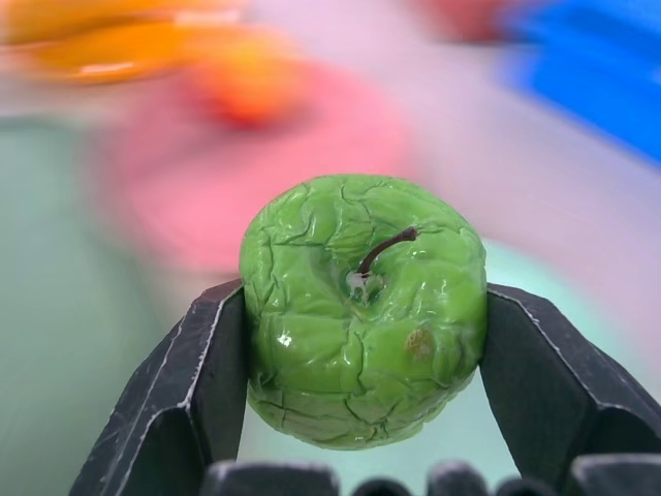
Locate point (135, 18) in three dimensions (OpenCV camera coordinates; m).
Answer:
(-0.168, -0.203, 0.356)

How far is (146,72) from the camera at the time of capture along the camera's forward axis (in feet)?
1.06

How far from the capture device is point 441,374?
7.9cm

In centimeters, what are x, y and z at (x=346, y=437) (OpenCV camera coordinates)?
(0.4, 4.1, 8.7)

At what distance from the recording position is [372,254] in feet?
0.30

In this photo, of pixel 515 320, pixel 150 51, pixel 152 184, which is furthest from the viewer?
pixel 150 51

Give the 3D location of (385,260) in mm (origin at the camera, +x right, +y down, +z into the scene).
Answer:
(13, 3, 89)

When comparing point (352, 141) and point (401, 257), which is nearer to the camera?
point (401, 257)

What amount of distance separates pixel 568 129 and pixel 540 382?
357 millimetres

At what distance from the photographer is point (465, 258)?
88 millimetres

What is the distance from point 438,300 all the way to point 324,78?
309 mm

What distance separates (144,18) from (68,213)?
0.709ft

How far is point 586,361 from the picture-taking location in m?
0.06

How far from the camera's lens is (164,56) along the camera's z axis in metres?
0.33

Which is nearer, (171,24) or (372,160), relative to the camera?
(372,160)

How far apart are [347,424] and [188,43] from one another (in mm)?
358

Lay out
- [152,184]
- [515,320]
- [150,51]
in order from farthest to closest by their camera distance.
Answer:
[150,51] > [152,184] > [515,320]

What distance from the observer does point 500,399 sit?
0.268ft

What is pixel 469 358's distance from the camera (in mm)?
83

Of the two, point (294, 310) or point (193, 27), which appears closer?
point (294, 310)

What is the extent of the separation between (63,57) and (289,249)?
13.73 inches

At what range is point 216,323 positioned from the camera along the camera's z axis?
7.2 cm

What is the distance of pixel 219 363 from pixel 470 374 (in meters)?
0.05
